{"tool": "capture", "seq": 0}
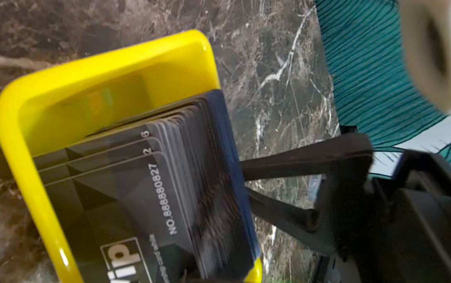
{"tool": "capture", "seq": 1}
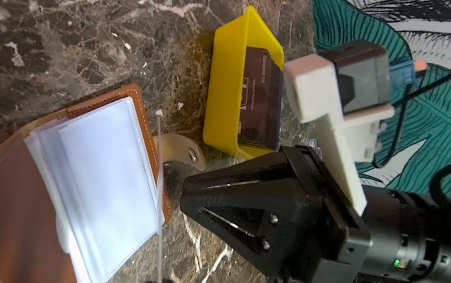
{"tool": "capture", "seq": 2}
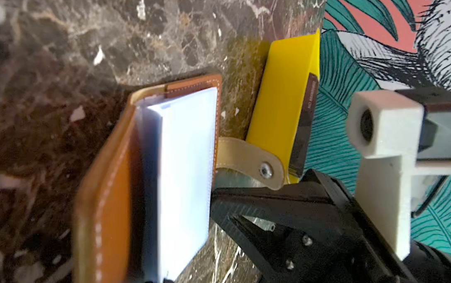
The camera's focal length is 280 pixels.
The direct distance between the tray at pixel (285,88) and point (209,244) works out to 14.1cm.
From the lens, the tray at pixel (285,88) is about 26.6cm away.
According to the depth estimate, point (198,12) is 15.1cm from the camera.
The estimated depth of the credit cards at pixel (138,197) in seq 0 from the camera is 9.7cm.
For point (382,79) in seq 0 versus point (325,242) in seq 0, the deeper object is point (382,79) in seq 0.
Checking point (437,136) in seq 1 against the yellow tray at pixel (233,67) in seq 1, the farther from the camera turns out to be point (437,136) in seq 1.
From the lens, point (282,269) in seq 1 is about 20.8cm away.
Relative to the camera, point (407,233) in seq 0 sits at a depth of 12.1cm.
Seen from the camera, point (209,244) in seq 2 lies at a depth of 22.7cm.
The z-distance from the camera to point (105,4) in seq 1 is 17.4cm.
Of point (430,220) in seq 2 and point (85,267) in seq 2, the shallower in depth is point (85,267) in seq 2.
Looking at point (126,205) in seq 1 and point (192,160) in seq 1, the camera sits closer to point (126,205) in seq 1.
